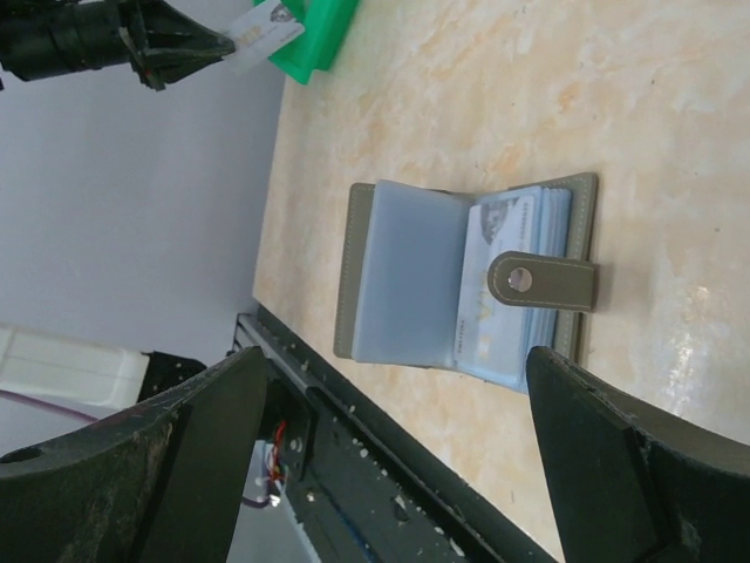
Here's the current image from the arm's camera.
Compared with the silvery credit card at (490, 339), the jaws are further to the left in the image.
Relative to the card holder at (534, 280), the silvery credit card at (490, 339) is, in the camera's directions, 0.3 inches left, 1.1 inches down and 2.2 inches forward.
